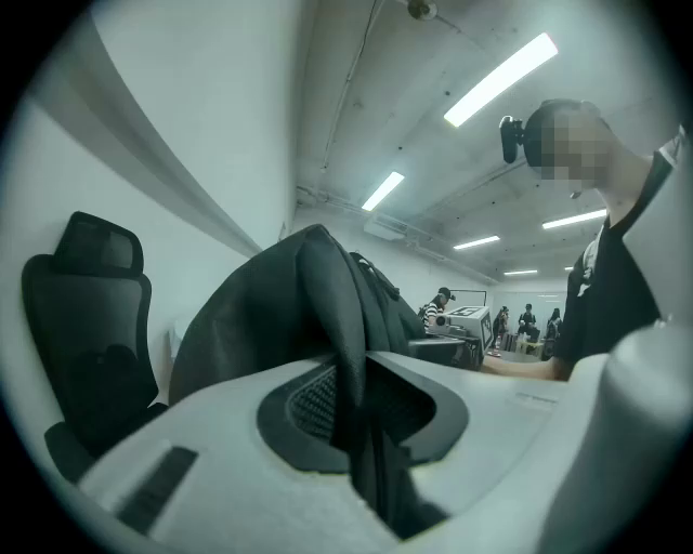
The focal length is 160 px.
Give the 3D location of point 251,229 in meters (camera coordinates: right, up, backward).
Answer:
(-1.003, 0.484, -1.523)

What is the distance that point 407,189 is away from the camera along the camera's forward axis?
3.041 metres

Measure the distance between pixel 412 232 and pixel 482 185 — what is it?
219.7 centimetres

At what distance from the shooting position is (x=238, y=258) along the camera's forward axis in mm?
1735

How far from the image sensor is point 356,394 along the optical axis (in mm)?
88

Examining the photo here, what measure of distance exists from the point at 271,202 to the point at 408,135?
2193 mm

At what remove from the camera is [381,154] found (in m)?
2.311

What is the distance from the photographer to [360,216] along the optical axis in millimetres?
4441

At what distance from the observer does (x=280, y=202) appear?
240.8cm

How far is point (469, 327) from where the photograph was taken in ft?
0.684

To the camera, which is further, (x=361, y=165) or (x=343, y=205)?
(x=343, y=205)

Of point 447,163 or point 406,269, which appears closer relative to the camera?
point 447,163

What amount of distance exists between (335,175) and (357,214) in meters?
1.354

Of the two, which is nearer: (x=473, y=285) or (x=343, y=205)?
(x=343, y=205)

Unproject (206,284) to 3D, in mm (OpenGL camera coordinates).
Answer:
(-1172, -64, -1100)

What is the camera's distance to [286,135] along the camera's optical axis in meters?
1.449

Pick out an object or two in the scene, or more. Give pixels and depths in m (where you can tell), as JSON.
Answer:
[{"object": "chair", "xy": [87, 337]}, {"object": "bag", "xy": [286, 315]}, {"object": "strap", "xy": [349, 358], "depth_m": 0.091}]

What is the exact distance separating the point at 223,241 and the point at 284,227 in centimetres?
224.7
